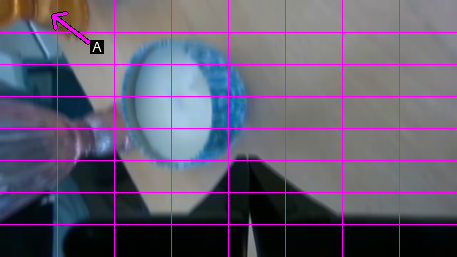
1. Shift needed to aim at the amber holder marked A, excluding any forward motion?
132 mm to the left, then 73 mm up
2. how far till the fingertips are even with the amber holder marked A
82 mm
